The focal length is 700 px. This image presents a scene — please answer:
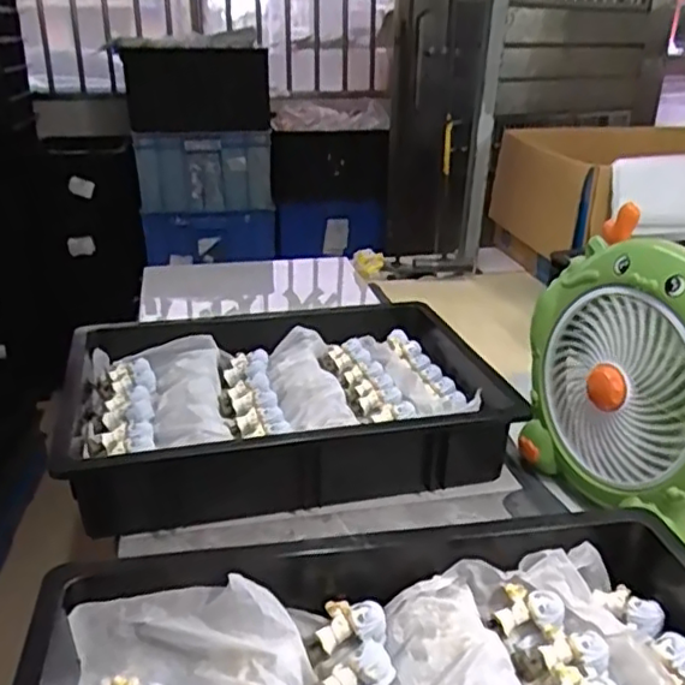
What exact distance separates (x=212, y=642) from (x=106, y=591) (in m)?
0.080

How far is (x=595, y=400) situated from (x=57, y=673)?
1.571ft

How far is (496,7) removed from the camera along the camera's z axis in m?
1.066

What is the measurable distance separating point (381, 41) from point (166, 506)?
2.252 metres

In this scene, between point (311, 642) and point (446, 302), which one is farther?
point (446, 302)

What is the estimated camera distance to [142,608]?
18.76 inches

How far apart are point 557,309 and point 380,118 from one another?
2.312 meters

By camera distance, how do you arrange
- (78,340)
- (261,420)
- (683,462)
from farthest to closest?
(78,340)
(261,420)
(683,462)

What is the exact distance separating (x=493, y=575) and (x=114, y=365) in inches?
23.38

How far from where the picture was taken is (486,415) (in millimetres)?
674

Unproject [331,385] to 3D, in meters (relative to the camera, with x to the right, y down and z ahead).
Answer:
(-0.013, 0.048, 0.795)

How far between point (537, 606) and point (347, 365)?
0.446 m

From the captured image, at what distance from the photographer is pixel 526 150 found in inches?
51.44

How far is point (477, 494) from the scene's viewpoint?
715 mm

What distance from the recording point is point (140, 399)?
0.803 meters

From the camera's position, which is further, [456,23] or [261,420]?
[456,23]

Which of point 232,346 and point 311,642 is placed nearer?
point 311,642

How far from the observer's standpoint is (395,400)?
0.777 m

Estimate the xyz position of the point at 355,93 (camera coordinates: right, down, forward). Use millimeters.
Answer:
(50, -997, 2811)

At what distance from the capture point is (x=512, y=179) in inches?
53.32

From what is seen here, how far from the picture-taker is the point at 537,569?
50.9 centimetres

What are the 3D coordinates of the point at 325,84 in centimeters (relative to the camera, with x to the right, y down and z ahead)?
(-7.0, -103.3, 281.6)

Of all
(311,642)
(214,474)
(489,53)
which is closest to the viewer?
(311,642)
